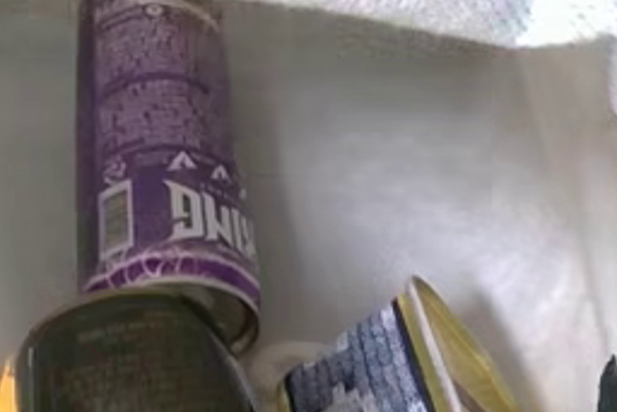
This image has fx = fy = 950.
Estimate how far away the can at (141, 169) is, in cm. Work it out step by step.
Actual span ≈ 5.3 cm
Edges: (75, 169), (237, 169)
Apparent span = 237 - 75 = 162 px
Distance = focal length · actual span / apparent span = 950 · 5.3 / 162 = 31.1 cm
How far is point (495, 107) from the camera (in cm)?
37.3
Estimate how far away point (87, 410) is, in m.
0.23
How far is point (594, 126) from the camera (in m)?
0.37
